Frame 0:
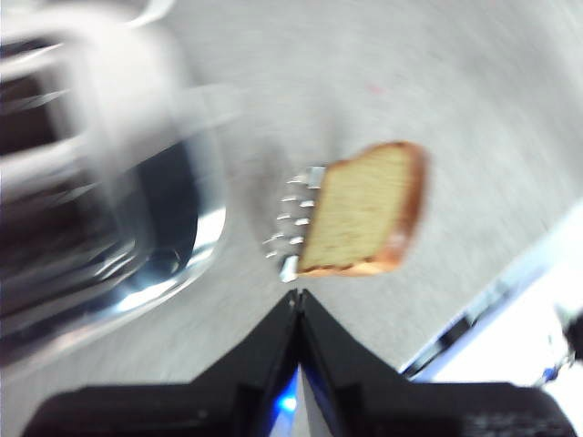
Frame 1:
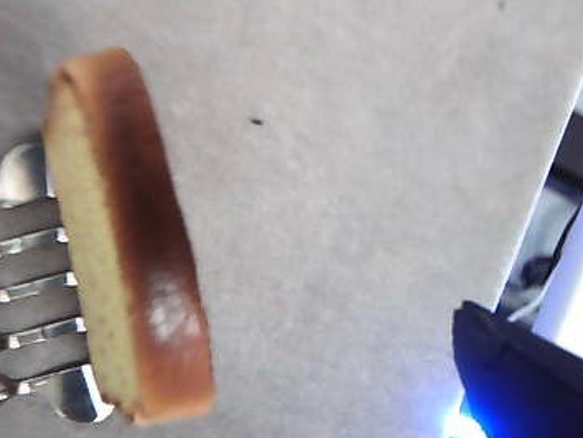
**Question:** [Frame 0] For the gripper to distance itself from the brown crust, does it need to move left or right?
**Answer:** Left

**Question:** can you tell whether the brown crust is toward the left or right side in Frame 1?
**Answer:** Left

